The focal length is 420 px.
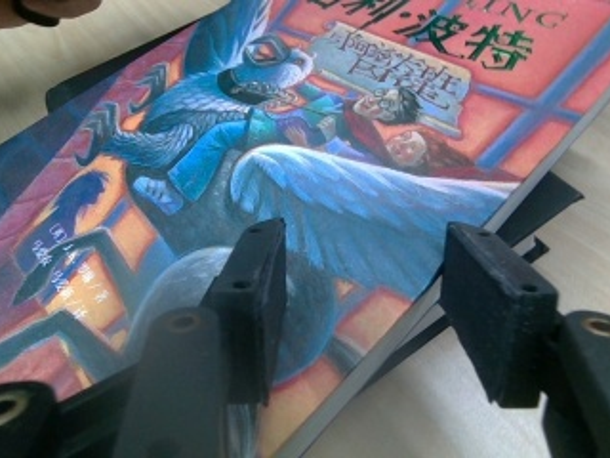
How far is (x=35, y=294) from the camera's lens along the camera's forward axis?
0.110 metres

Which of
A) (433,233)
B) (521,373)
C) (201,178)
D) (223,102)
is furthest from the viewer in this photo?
(223,102)

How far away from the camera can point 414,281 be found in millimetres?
88

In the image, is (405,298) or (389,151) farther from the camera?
(389,151)

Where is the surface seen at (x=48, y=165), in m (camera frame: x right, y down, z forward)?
(-0.093, -0.023, 0.156)

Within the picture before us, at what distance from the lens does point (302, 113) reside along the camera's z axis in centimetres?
14.0

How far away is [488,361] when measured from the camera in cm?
7.4

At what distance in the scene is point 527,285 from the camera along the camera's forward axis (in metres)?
0.067

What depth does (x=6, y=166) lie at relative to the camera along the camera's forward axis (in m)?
0.162

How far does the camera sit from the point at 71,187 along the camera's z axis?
0.143m

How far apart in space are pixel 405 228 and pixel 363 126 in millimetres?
43

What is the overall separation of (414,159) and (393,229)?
0.024 m

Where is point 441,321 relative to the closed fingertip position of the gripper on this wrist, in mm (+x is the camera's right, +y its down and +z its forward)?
(36, 28, 42)

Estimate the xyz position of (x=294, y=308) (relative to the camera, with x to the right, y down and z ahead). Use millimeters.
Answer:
(-2, 17, 90)

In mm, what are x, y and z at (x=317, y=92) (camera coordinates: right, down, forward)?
(5, -48, 147)

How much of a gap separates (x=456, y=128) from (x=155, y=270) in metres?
0.089

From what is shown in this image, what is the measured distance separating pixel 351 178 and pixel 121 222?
0.068 meters

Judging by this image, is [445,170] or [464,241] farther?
[445,170]

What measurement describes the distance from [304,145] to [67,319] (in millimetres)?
78

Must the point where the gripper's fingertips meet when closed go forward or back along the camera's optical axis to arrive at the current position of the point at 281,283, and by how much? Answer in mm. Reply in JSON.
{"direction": "back", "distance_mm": 24}

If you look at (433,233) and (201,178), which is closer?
(433,233)

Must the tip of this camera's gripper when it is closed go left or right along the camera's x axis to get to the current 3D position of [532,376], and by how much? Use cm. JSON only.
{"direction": "right", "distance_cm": 2.4}

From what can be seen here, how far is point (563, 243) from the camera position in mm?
163

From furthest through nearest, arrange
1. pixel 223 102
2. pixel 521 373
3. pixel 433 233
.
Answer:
pixel 223 102
pixel 433 233
pixel 521 373

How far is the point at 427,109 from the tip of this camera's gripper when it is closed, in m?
0.049

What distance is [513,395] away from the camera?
0.231ft
